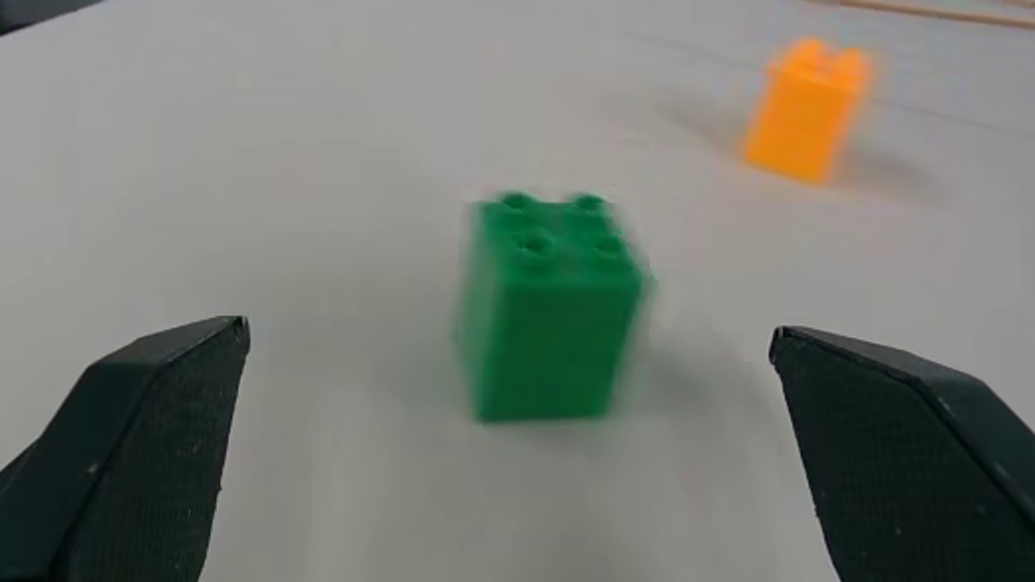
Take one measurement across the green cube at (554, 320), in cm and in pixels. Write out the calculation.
True size ≈ 4.5 cm
Endpoints: (551, 419), (558, 201)
Size in pixels = √((558 - 551)² + (419 - 201)²) = 218 px
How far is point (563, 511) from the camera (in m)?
0.140
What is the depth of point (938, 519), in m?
0.070
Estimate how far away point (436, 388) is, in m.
0.162
